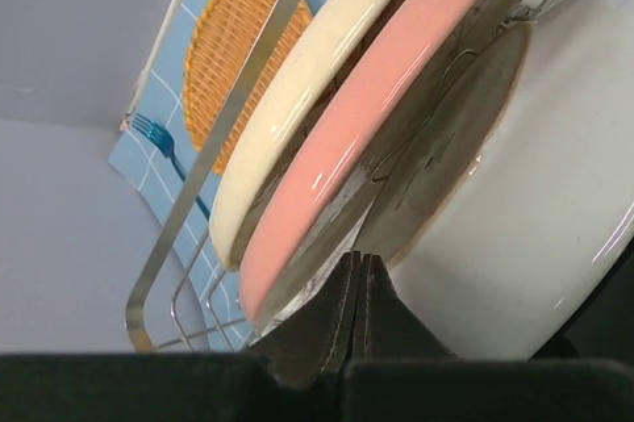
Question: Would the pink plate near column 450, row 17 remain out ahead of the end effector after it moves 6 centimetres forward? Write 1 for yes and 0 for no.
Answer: 0

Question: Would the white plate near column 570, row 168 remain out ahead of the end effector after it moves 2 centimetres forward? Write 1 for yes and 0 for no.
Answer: 0

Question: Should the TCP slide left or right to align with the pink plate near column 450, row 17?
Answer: Right.

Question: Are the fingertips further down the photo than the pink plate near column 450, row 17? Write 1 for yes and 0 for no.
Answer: 1.

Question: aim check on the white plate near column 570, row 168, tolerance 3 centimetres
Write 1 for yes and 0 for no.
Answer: 0

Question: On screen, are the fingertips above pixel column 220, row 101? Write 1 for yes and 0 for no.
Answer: 0.

